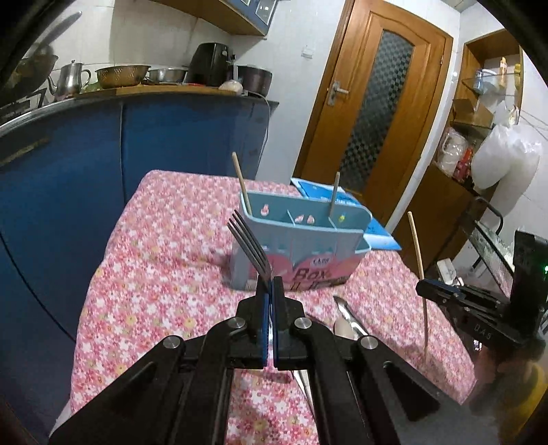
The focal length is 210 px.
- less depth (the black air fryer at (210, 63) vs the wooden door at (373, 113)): the black air fryer
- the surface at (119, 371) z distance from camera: 12.5 centimetres
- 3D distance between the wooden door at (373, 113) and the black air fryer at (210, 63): 106.3 centimetres
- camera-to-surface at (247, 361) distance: 6.4 centimetres
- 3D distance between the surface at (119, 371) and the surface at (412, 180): 177.5 centimetres
